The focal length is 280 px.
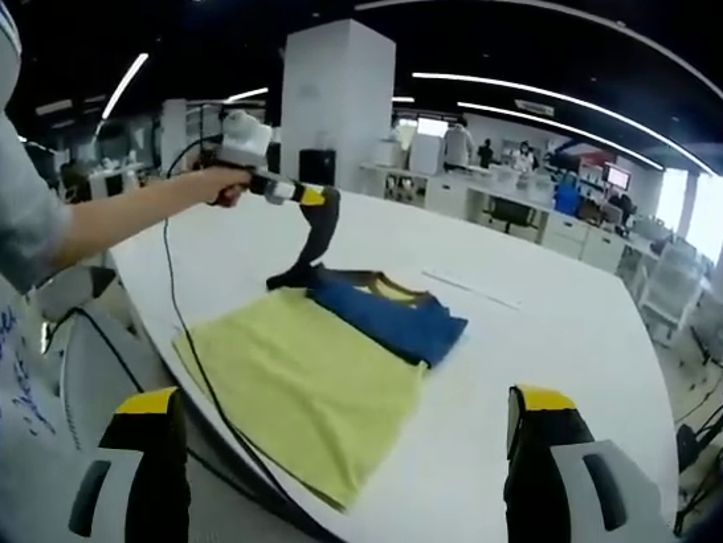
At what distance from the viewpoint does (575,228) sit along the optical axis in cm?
180.8

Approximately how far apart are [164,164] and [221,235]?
5723 millimetres

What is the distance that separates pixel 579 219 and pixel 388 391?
2396 millimetres

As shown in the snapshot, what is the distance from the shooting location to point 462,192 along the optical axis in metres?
2.342

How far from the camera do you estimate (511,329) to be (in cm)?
50.2

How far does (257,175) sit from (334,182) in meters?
2.822

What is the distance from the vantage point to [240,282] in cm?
57.7

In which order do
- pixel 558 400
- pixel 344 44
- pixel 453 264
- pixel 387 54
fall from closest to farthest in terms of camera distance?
1. pixel 558 400
2. pixel 453 264
3. pixel 344 44
4. pixel 387 54

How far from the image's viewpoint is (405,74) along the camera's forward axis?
4.450 meters

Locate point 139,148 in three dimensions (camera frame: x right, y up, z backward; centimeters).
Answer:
(-452.3, 254.1, -400.6)

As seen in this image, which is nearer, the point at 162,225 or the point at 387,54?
the point at 162,225

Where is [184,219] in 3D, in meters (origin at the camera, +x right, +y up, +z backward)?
(-0.701, 0.209, -0.944)

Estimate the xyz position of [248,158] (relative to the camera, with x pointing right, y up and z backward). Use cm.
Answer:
(-15.0, 15.2, -33.2)

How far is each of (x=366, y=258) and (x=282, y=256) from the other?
219mm

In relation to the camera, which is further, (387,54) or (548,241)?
(387,54)

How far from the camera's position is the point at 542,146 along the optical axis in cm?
505.5

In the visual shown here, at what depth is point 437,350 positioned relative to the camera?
0.420 meters

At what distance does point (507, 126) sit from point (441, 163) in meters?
4.475

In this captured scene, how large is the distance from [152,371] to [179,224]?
741 mm

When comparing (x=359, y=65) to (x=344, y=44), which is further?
(x=359, y=65)

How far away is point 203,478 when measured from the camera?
8.73 inches

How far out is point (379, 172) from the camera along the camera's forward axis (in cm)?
343.4

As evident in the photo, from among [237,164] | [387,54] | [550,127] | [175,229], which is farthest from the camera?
[550,127]
